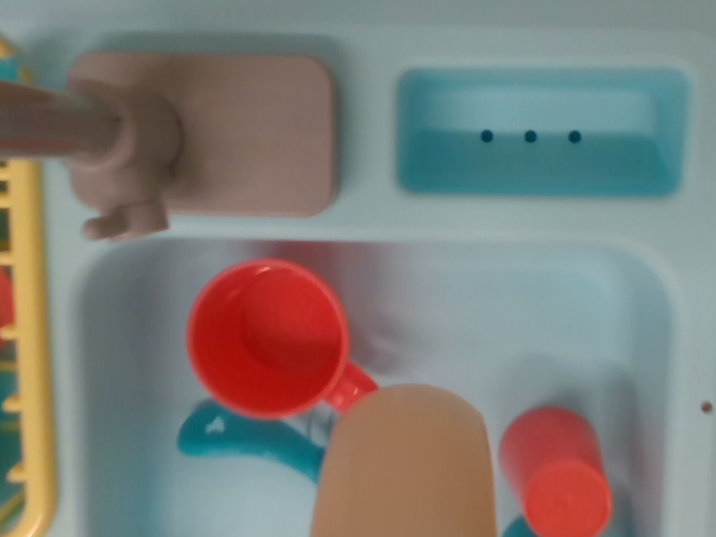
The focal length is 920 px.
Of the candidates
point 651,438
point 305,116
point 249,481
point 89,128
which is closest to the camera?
point 89,128

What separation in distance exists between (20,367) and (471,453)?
0.208 metres

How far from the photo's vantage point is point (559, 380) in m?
0.364

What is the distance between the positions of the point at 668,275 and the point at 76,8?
0.209 meters

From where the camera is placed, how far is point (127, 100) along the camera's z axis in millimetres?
256

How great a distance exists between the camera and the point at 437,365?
36.9 centimetres

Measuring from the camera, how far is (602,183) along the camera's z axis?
1.094 feet

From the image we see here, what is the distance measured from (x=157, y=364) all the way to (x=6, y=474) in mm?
69

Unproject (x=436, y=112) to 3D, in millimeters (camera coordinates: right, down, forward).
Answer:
(29, -57, 338)

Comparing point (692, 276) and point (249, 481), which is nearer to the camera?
point (692, 276)

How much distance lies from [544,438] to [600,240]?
0.274 feet

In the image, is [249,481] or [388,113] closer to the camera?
[388,113]

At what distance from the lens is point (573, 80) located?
1.028 ft

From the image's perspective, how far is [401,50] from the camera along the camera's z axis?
0.296 m

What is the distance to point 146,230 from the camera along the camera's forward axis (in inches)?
10.39

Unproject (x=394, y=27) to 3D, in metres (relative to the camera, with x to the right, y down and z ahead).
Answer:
(0.012, -0.076, 0.295)

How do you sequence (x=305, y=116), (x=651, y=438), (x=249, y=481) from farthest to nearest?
(x=249, y=481) → (x=651, y=438) → (x=305, y=116)

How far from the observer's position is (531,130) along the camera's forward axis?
0.337 meters

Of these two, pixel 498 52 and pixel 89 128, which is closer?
pixel 89 128

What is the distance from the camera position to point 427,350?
1.210 feet

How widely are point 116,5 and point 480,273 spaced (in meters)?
0.163

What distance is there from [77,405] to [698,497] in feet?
0.707

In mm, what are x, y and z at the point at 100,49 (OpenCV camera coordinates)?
(-82, -70, 302)
